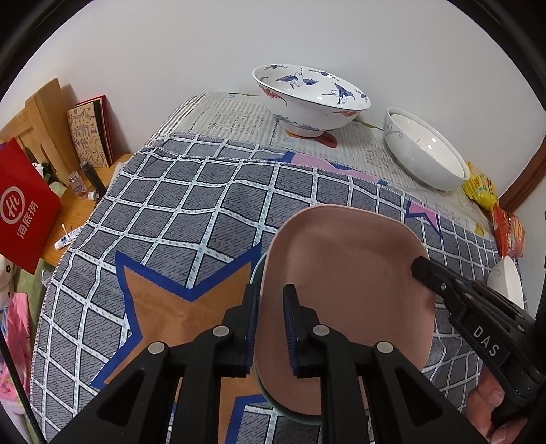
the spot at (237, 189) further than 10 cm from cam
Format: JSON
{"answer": true}
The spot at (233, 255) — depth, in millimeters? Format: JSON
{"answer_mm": 168}
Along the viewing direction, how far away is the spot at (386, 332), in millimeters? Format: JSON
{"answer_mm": 130}
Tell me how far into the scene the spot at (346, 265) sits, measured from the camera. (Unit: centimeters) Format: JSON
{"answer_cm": 13.8}
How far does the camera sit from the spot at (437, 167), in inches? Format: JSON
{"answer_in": 8.7}
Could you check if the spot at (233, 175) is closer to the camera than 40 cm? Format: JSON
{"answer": true}
